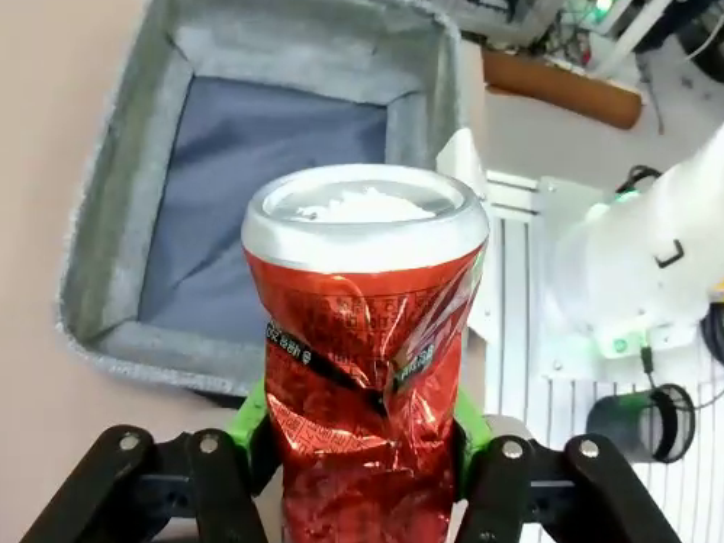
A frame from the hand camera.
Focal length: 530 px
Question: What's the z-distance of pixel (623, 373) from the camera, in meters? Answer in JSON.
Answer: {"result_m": 0.543}

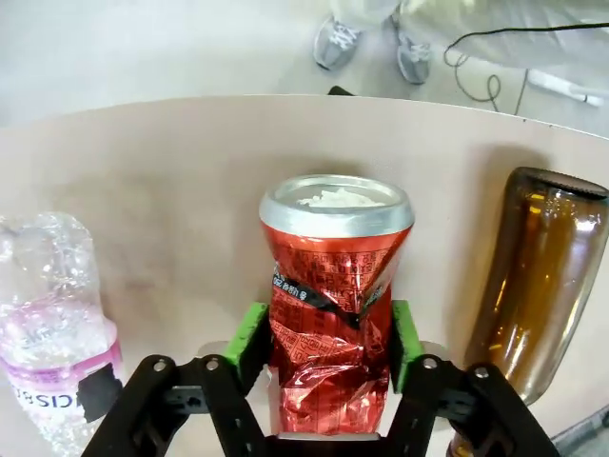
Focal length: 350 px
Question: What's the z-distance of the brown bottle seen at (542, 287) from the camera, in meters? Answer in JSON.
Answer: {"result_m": 0.117}

